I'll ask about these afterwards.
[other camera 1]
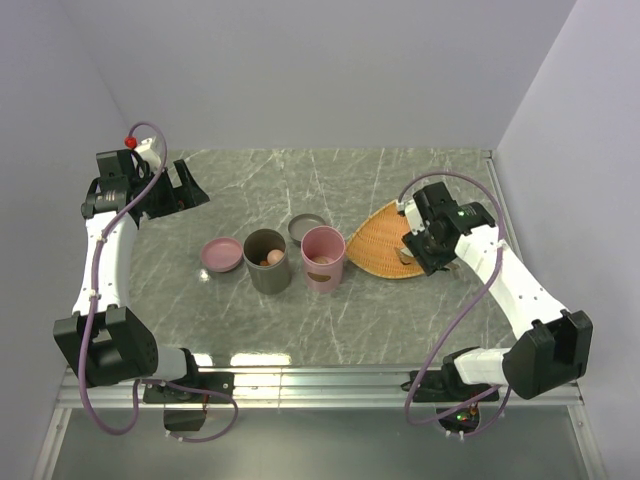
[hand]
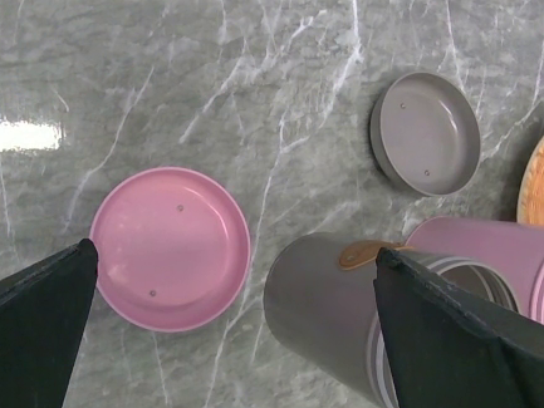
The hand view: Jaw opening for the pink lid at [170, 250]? It measures about 0.107m.
